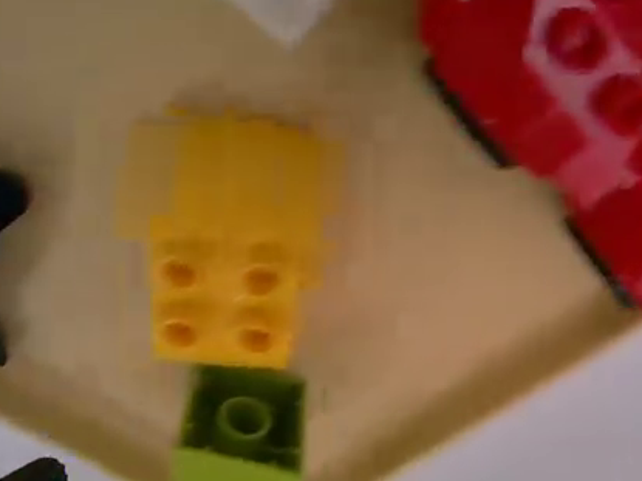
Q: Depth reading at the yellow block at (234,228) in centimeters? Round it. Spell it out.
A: twelve centimetres
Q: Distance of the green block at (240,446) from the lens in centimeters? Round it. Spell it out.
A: fifteen centimetres
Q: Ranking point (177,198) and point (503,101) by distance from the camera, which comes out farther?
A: point (177,198)
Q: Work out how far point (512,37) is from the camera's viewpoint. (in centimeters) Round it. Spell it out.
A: ten centimetres
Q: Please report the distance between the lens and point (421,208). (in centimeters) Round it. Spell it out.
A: fourteen centimetres
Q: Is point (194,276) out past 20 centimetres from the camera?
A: no
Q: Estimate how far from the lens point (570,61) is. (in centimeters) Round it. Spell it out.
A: ten centimetres
